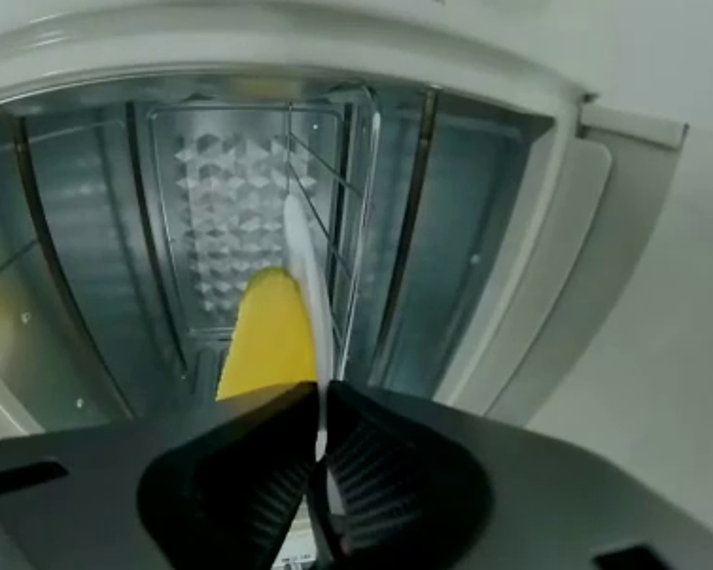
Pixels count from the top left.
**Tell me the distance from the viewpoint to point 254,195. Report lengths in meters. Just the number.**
0.290

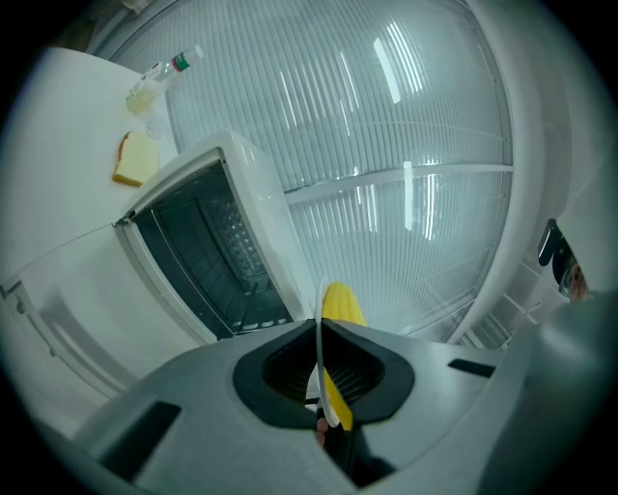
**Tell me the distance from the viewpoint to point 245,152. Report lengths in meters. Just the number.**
0.145

